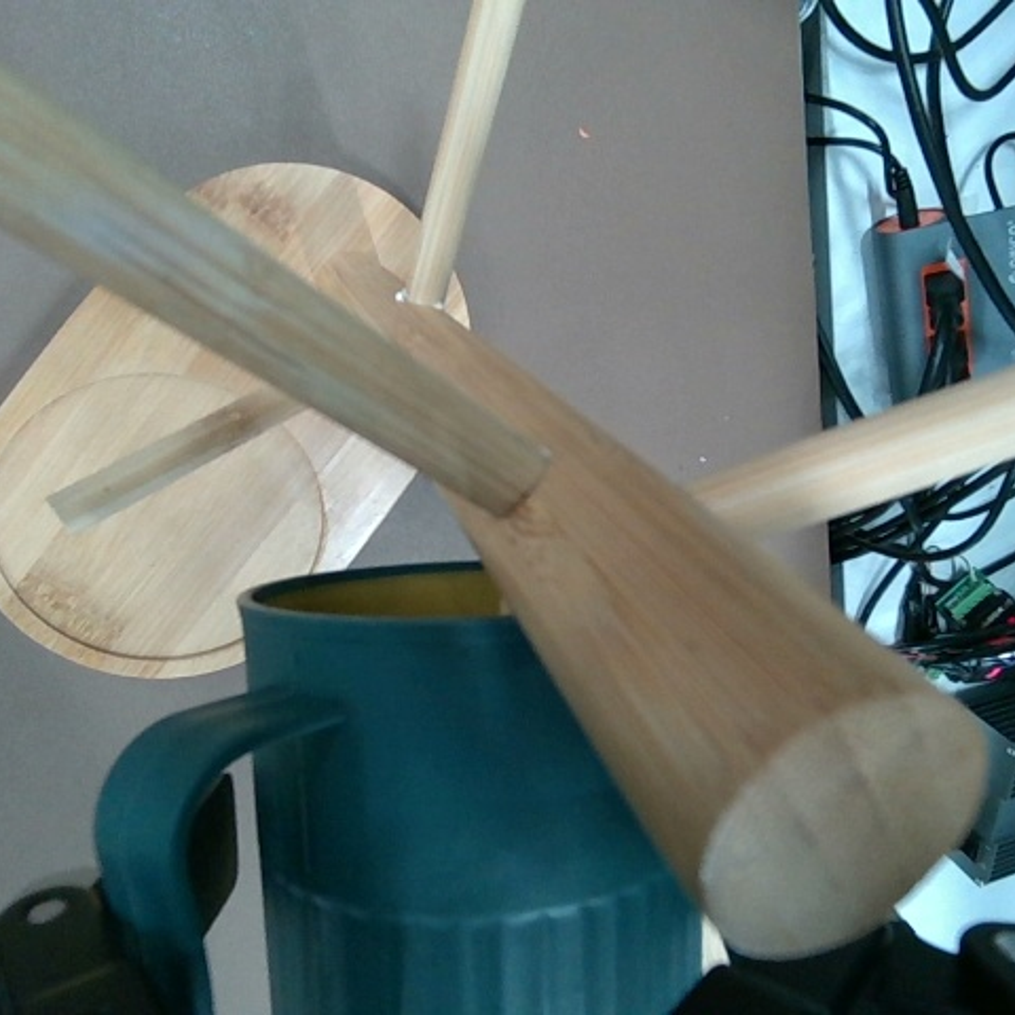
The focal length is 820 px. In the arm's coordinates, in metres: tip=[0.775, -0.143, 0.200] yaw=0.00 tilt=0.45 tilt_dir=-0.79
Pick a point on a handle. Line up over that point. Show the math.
Handle: at (157, 787)
Going straight down, the gripper lands at: (343, 497)
Offset right in the image ≈ -0.046 m
Offset up in the image ≈ 0.054 m (measured parallel to the ground, though from here the point appears below the landing spot)
Image right, in the arm's axes = (cos(yaw), sin(yaw)) = (cos(0.00), sin(0.00)) = (1.000, 0.000)
Image up, in the arm's axes = (-sin(yaw), cos(yaw)) = (0.000, 1.000)
Move = offset right × image right + offset up × image up = -0.046 × (1.000, 0.000) + 0.054 × (0.000, 1.000) = (-0.046, 0.054) m
Goal = tip + move = (0.775, -0.143) + (-0.046, 0.054) = (0.729, -0.089) m
Length of the move = √((-0.046)² + 0.054²) = 0.071 m
Lined up to begin with (within 0.02 m)? 0.071 ≥ 0.02, so no
